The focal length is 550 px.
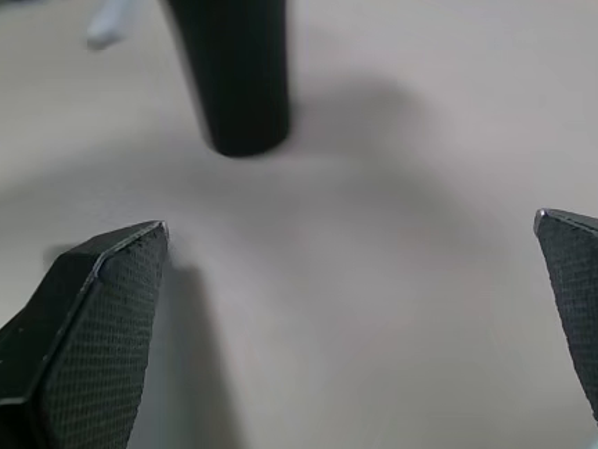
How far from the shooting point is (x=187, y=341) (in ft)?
0.809

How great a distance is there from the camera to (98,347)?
71 millimetres

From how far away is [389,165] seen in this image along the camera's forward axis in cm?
33.0

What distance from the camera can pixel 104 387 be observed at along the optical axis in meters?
0.072

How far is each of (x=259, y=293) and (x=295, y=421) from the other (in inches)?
2.72

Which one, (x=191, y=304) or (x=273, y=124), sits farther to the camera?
(x=273, y=124)

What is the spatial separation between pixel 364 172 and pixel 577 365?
9.63 inches

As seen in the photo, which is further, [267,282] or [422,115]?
[422,115]

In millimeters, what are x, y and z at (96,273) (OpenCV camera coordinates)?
(-27, 6, 72)

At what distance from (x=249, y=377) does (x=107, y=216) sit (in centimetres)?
14.4

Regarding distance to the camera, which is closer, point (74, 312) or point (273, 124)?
point (74, 312)

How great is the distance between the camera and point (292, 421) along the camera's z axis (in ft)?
0.703

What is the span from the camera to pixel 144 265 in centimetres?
9.0

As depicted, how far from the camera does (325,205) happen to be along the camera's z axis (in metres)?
0.307

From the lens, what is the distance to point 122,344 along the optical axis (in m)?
0.078

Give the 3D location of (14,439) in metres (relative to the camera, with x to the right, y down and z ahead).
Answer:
(-0.030, 0.023, 0.058)

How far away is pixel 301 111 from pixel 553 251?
0.305 meters

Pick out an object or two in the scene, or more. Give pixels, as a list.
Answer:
- black cup [229,54]
